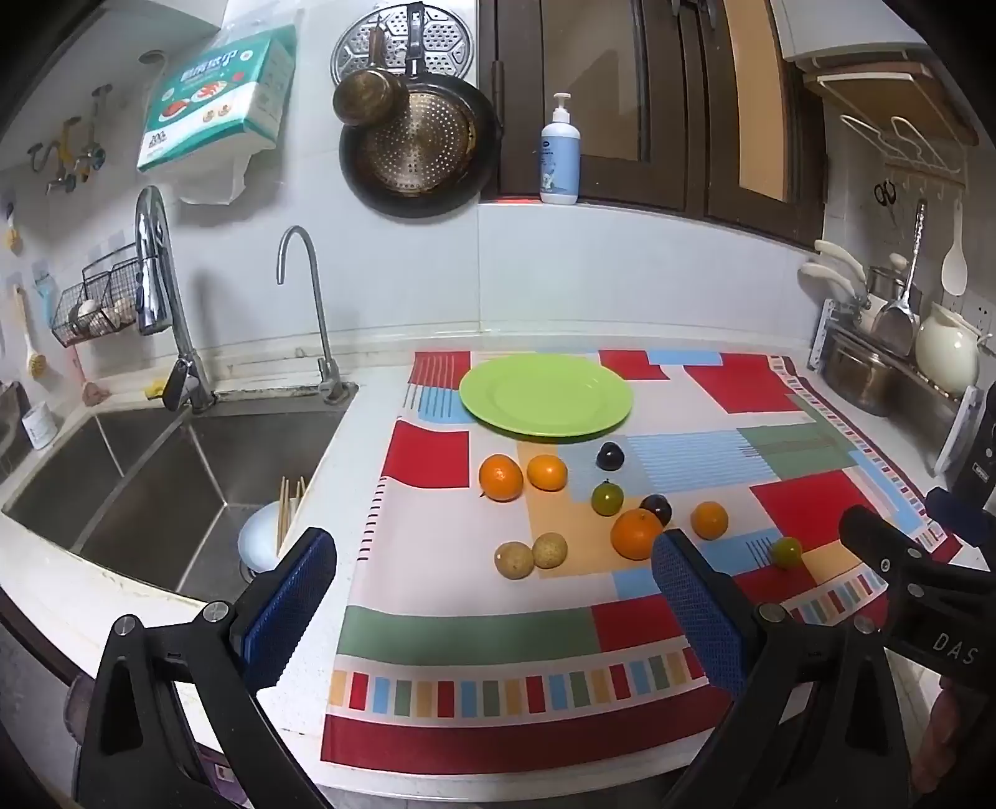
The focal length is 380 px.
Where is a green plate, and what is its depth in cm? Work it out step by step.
Position in the image: (546, 396)
Edges: (459, 394), (633, 398)
Apparent size = √((633 − 459)² + (398 − 394)²) = 174 px
Actual size ≈ 21.4 cm
Depth = focal length × actual size / apparent size = 380 × 21.4 / 174 = 46.7 cm
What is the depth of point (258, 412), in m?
0.500
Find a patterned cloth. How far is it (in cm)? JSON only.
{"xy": [530, 623], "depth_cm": 22.9}
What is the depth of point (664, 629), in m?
0.215
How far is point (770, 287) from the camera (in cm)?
54.8
